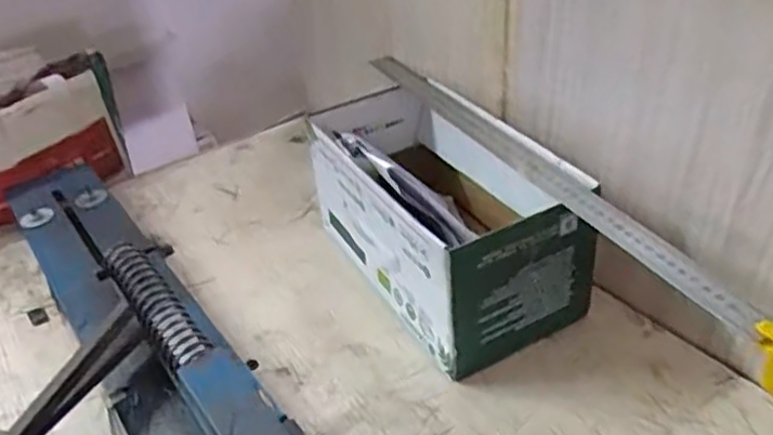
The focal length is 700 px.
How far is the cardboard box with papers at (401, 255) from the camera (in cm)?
66.7
